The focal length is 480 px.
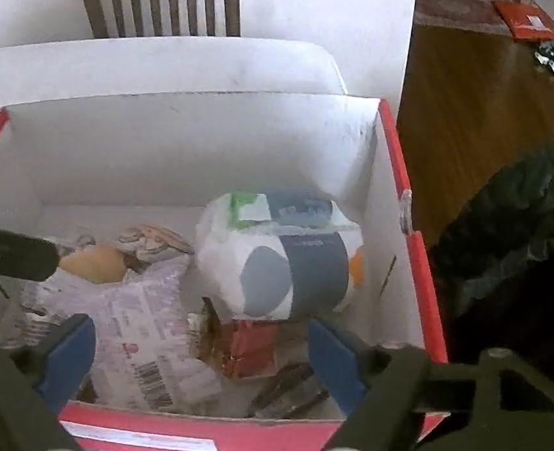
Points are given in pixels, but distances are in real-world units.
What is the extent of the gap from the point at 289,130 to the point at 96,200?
0.170 meters

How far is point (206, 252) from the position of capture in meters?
0.258

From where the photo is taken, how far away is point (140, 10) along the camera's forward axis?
1142 mm

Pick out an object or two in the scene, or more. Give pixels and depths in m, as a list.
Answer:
- white table (85, 73): 0.520 m
- white plastic bag (279, 254): 0.253 m
- red-edged white cardboard box (402, 183): 0.254 m

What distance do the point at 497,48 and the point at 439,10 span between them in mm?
389

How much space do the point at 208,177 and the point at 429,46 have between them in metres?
1.985

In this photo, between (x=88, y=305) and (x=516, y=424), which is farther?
(x=88, y=305)

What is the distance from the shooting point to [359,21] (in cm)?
119.9

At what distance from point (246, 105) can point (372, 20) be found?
1.041 m

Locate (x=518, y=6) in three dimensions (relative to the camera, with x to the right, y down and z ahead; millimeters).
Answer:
(1421, -1204, 2288)

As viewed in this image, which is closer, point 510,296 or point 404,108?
point 510,296

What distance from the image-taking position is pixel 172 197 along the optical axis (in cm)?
37.2

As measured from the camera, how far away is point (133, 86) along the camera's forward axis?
498 millimetres

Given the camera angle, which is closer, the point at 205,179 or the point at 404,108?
the point at 205,179

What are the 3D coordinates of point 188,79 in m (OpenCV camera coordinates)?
(-0.094, -0.160, 0.504)

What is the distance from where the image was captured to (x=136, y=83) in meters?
0.500

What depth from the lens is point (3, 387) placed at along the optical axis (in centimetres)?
6.9

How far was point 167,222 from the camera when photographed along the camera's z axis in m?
0.368
